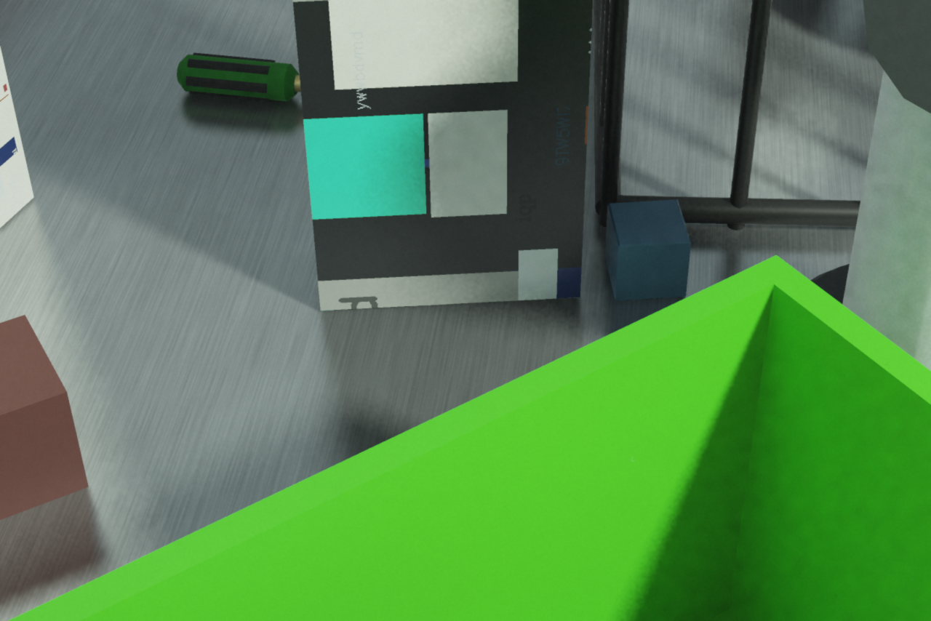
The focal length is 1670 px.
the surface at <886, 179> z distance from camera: 44.8 cm.
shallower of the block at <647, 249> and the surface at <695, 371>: The surface at <695, 371>.
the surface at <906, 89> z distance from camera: 40.3 cm.
